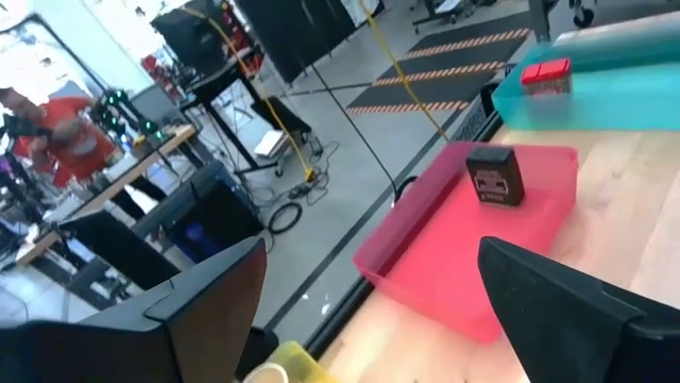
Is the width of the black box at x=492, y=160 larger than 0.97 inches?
yep
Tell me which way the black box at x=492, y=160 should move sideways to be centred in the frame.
left
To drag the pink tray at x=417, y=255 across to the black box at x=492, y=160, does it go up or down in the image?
up
